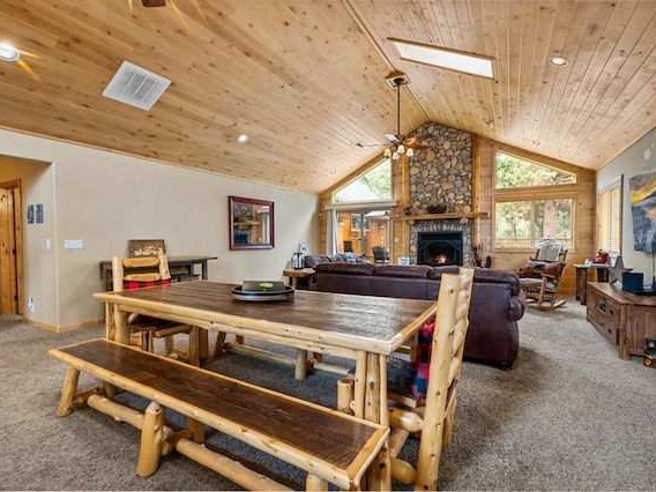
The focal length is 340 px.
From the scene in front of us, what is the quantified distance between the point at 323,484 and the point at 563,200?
26.3 feet

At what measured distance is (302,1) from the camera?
3342 millimetres

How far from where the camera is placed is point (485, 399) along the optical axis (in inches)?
98.5

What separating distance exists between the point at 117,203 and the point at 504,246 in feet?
24.8

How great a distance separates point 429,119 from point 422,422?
25.3 feet

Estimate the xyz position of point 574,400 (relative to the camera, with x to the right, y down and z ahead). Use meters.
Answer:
(1.75, 1.10, 2.50)

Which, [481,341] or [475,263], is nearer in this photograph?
[481,341]

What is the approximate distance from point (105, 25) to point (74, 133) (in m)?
1.70

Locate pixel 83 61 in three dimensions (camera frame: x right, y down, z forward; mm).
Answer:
(-2351, -1771, 3246)

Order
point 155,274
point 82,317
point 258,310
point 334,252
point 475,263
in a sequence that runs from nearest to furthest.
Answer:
point 258,310 < point 155,274 < point 82,317 < point 475,263 < point 334,252

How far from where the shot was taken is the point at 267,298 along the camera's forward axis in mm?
2162

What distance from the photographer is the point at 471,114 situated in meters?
6.33

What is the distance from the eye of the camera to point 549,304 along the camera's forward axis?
594cm

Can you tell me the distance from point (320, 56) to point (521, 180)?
18.2ft

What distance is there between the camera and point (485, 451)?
189 centimetres

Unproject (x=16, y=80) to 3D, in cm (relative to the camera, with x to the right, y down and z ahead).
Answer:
(-296, -158, 319)

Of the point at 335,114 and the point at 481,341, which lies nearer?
the point at 481,341

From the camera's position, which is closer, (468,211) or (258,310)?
(258,310)

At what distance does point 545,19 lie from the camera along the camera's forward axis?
2.69 metres

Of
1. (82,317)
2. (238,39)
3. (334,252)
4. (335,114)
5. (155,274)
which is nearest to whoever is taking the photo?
(155,274)

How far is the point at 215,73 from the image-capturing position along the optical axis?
158 inches

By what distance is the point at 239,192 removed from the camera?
687 cm

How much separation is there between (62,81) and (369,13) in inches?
125
